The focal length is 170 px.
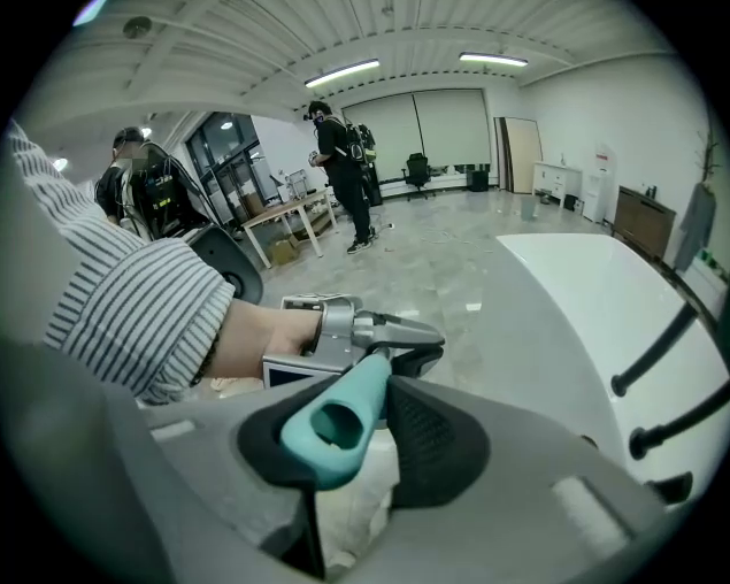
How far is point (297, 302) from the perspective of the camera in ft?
0.638

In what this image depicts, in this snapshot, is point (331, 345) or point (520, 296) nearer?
point (331, 345)

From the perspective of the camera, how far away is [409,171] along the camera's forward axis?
11.863ft

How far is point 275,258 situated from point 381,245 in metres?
1.554

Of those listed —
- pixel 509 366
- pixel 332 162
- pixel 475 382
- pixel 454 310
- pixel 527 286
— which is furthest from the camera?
pixel 332 162

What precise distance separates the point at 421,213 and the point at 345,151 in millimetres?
1648

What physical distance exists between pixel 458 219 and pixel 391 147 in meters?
2.856

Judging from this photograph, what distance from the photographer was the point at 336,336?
0.150m

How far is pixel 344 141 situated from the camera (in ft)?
4.888

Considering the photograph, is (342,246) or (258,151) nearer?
(342,246)

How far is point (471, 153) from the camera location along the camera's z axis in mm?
3274

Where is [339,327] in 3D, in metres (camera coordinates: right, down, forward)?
(-0.023, 0.032, 0.154)

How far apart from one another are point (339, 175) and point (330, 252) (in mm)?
961

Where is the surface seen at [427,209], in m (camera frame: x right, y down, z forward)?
(1.106, -1.467, 2.827)

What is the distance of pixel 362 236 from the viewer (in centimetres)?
211.4

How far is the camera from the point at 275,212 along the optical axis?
6.533ft

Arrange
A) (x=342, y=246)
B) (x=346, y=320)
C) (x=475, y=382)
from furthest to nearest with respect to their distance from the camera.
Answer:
(x=342, y=246) > (x=475, y=382) > (x=346, y=320)

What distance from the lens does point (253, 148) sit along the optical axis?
3.840 meters

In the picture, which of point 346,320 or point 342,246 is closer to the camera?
point 346,320

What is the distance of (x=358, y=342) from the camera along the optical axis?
0.171m

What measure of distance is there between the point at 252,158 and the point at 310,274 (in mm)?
5293

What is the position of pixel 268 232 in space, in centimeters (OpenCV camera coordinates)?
(-221.0, -135.3, 356.6)

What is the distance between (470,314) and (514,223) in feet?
6.242
